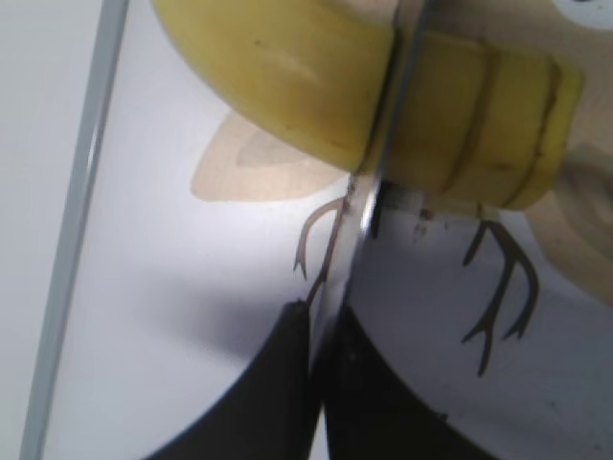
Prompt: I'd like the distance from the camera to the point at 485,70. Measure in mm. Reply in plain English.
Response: From the lens, the point at 485,70 is about 89 mm away.

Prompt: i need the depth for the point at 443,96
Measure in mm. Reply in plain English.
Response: The point at 443,96 lies at roughly 90 mm from the camera.

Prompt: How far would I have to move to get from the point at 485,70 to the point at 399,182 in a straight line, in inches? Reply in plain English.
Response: The distance of the point at 485,70 from the point at 399,182 is about 1.1 in.

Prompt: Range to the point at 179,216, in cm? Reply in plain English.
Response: From the viewpoint of this photo, the point at 179,216 is 13.6 cm away.

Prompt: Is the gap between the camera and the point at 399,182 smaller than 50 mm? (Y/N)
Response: N.

